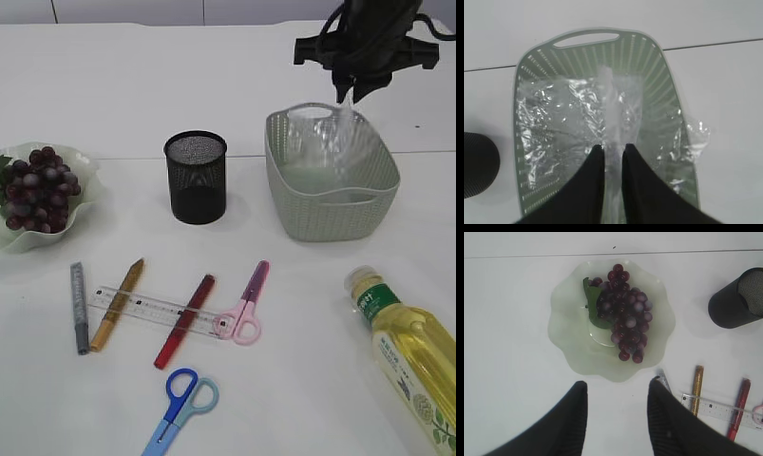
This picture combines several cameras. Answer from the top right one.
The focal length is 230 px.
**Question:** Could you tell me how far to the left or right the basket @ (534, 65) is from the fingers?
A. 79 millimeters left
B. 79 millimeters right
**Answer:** A

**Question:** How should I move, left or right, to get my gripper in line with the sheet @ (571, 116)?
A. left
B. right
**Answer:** A

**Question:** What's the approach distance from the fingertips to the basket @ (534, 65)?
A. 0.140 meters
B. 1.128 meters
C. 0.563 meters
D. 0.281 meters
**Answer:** A

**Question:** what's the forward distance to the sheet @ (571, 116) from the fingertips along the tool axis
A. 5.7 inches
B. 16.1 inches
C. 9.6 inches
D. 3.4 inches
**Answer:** A

